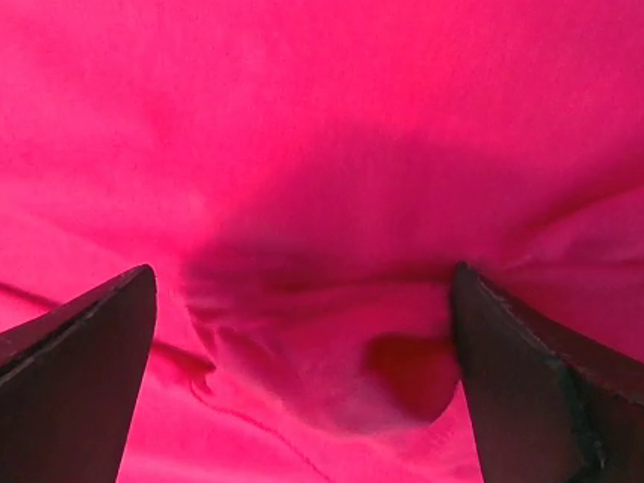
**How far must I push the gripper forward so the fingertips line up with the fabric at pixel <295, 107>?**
around 1.3 in

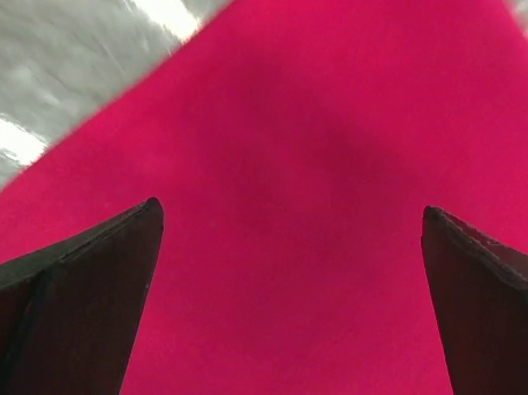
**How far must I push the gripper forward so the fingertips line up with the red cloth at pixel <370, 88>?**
around 4.1 in

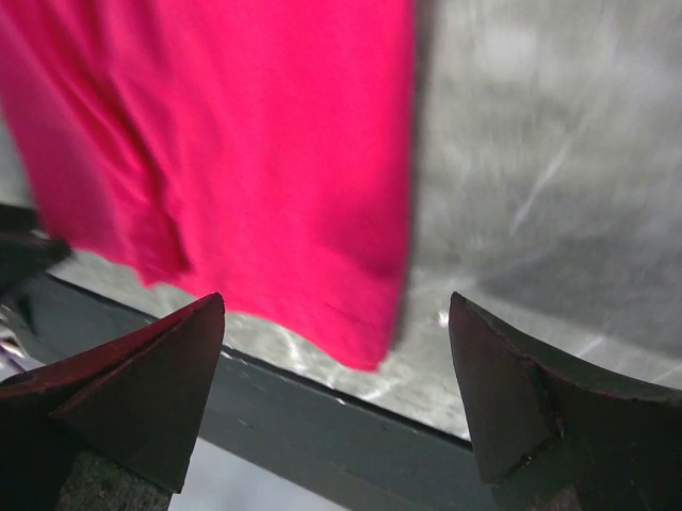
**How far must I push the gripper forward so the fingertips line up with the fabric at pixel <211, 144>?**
around 2.5 in

